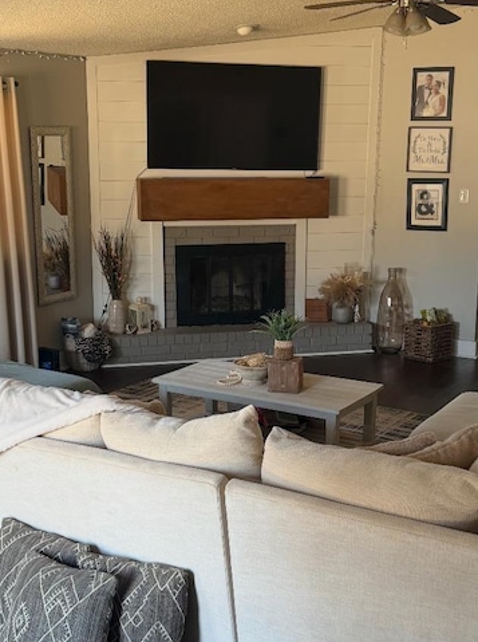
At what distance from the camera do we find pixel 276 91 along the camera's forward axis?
6871 mm

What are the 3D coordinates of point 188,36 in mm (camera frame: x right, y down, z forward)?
(-363, -2036, 6350)

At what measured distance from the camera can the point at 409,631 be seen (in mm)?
2280

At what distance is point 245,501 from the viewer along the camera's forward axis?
2.48 metres

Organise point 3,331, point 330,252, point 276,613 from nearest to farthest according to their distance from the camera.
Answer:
point 276,613
point 3,331
point 330,252

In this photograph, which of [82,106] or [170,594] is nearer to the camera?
[170,594]

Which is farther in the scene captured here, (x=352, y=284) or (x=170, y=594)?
(x=352, y=284)

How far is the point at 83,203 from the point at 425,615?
5205 millimetres

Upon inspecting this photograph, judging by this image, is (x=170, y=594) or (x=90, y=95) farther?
(x=90, y=95)

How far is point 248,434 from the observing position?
2643mm

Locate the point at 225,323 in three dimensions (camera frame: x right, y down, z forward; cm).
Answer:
(-11, 2, 707)

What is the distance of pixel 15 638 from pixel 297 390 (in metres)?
2.17

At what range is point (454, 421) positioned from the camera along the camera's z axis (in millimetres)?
3989

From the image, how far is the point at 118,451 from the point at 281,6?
12.7 feet

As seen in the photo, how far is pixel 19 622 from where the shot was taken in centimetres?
260

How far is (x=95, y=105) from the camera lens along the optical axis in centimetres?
683

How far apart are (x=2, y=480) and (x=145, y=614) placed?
730mm

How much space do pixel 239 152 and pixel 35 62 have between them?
1.64 metres

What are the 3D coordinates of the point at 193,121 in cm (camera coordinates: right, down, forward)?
(-35, -154, 684)

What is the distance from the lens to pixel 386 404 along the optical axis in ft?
18.6

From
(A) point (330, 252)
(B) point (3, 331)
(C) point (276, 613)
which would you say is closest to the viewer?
(C) point (276, 613)

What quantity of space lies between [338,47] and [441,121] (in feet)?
3.24

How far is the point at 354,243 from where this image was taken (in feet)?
23.5
